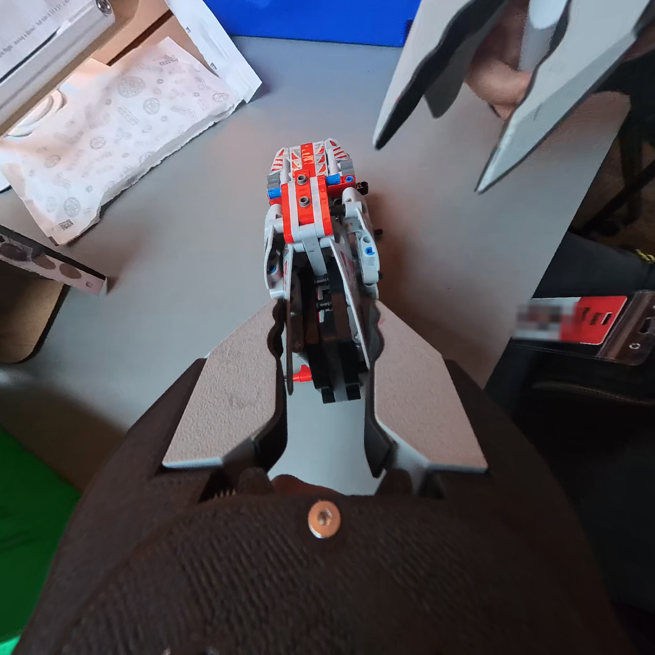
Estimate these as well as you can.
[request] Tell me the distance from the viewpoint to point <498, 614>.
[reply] 0.040 m.
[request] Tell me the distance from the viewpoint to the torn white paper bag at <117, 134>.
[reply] 0.301 m.
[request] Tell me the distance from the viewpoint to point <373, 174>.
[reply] 0.258 m.
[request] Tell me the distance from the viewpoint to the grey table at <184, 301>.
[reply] 0.242 m.
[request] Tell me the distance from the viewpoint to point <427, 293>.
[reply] 0.213 m.
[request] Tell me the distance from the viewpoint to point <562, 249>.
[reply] 0.311 m.
